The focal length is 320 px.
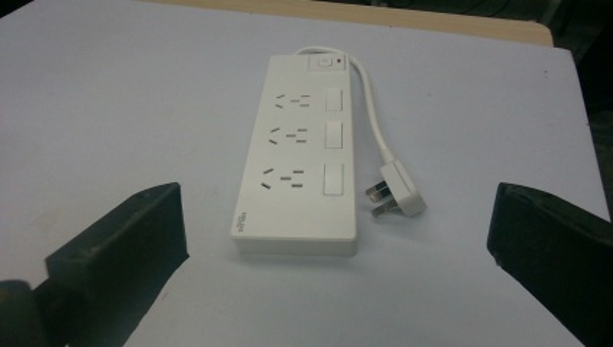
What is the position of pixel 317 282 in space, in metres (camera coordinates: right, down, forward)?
(0.008, 0.075, 0.213)

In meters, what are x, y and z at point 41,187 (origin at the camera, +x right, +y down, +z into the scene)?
(-0.239, 0.013, 0.281)

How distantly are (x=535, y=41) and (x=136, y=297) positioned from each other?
505mm

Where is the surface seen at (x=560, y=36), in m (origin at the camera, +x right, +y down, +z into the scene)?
(1.109, -0.594, 1.361)

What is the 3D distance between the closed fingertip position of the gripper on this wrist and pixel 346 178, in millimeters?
122

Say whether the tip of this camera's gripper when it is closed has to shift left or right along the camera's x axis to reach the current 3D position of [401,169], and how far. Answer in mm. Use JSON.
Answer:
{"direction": "right", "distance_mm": 58}

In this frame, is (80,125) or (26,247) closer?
(26,247)

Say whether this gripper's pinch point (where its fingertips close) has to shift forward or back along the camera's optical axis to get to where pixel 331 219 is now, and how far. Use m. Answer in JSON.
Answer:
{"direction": "forward", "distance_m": 0.101}

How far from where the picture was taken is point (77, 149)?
0.308 metres

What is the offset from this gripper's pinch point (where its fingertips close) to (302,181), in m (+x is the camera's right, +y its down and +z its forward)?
(-0.011, 0.000, 0.122)

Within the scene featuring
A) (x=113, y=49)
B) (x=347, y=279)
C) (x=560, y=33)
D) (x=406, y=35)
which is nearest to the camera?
(x=347, y=279)

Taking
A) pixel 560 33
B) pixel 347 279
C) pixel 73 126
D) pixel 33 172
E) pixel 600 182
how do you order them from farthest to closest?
pixel 560 33
pixel 73 126
pixel 33 172
pixel 600 182
pixel 347 279

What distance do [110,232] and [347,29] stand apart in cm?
40.6

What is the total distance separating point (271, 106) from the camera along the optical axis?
290 mm

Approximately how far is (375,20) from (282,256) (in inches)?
14.99

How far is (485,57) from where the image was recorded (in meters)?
0.350

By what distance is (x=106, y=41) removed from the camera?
0.435m

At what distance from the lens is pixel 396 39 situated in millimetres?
382

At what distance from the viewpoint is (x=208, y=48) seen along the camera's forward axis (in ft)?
1.326

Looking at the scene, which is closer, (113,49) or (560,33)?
(113,49)

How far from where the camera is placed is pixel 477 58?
13.72 inches

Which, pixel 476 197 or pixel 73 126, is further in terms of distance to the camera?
pixel 73 126

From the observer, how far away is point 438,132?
287 millimetres

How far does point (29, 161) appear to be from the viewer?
0.993 feet

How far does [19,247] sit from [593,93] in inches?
56.19

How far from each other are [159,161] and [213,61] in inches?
6.25

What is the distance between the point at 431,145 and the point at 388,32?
19.1 cm
